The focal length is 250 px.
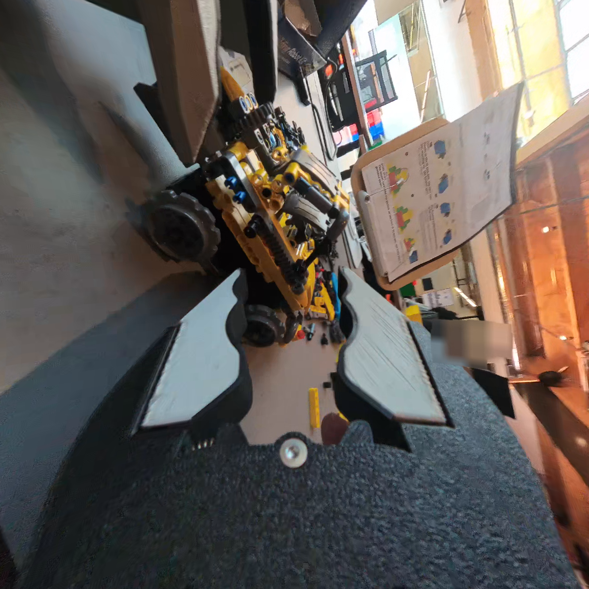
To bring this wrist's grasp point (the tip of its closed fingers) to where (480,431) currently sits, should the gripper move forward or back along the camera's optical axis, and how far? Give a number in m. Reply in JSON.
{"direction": "back", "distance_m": 0.093}

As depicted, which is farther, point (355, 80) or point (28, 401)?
point (355, 80)

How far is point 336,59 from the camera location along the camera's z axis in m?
1.870

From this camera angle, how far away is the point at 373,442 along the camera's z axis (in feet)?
0.222

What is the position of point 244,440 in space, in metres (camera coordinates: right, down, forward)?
(-0.012, 0.034, 0.057)

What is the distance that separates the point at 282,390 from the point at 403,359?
173 millimetres

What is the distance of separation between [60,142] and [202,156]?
0.060 m

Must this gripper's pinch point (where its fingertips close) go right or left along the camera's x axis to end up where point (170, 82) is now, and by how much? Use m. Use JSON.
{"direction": "left", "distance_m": 0.041}

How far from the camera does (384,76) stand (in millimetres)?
2311

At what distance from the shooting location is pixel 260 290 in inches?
6.81

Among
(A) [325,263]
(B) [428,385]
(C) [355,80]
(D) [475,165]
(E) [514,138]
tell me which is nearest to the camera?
(B) [428,385]

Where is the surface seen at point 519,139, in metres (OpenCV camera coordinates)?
(4.306, -2.968, 4.729)

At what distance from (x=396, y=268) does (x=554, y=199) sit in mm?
5762

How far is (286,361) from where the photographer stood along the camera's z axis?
0.245 metres

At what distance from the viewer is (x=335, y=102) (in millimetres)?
1993

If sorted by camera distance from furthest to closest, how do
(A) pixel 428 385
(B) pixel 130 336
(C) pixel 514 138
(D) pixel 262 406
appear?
(C) pixel 514 138 > (D) pixel 262 406 > (B) pixel 130 336 > (A) pixel 428 385

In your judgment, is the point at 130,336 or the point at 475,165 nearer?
the point at 130,336

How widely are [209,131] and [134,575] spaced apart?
159mm

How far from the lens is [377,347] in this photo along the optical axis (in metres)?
0.083

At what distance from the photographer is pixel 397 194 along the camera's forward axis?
536mm

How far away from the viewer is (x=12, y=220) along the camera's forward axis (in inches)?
3.57

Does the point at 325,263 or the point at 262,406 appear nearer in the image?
the point at 262,406

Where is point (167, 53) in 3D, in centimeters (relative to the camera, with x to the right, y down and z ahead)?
(-4.0, -7.7, 7.8)

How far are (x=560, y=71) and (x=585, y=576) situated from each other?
7780 mm

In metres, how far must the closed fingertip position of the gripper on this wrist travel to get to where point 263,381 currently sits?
0.105

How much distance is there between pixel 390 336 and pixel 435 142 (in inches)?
23.23

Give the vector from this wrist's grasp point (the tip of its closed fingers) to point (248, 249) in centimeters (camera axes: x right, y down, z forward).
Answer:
(-2.7, -1.3, -0.4)
